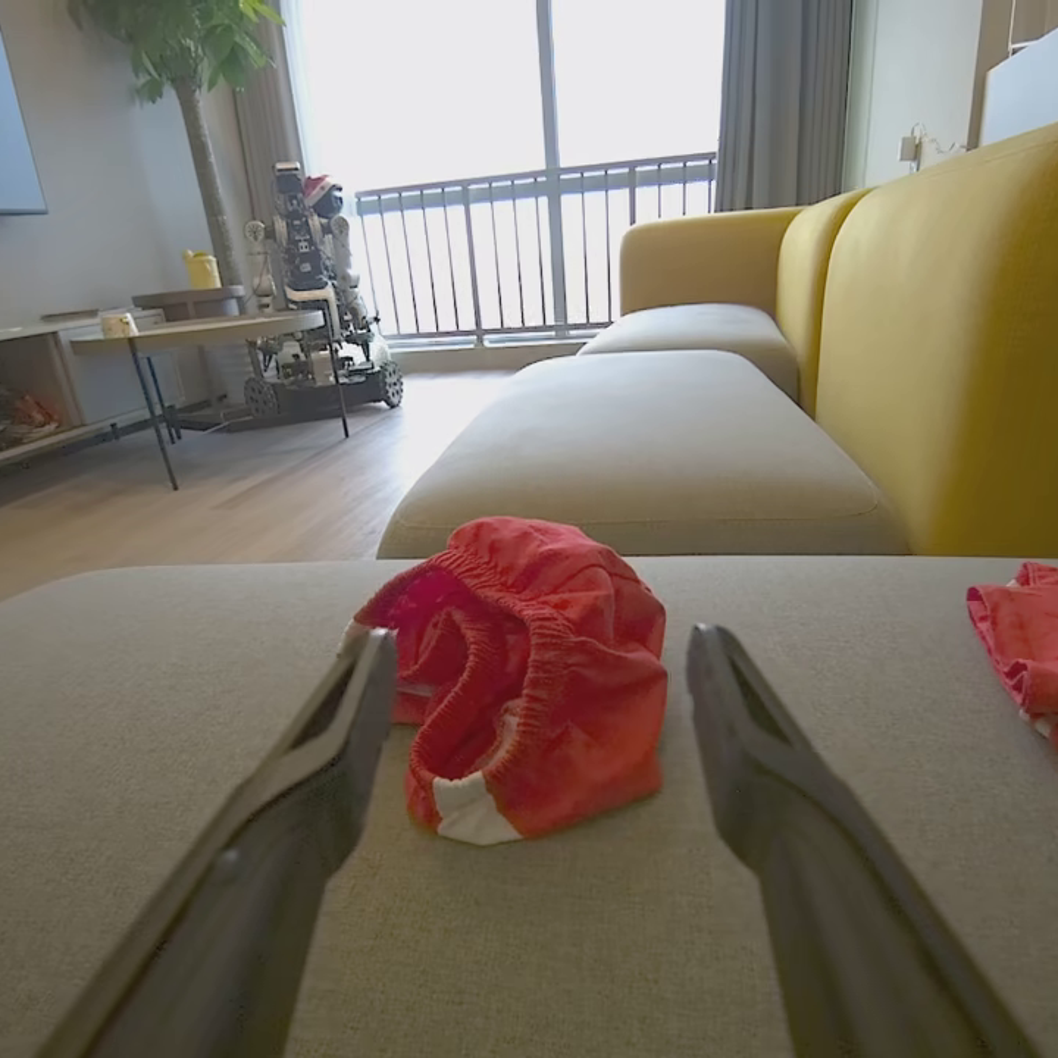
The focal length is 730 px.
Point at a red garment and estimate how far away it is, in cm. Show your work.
Location: (525, 614)
Opposite edges: (483, 519), (568, 823)
Size in pixels = √((568 − 483)² + (823 − 519)²) = 316 px
Real size ≈ 13.6 cm
Depth = focal length × real size / size in pixels = 730 × 13.6 / 316 = 31.4 cm
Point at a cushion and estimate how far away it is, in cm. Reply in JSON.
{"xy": [642, 445], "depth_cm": 93.1}
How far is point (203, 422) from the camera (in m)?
2.99
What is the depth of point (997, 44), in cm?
155.3
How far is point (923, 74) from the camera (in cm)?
200.4
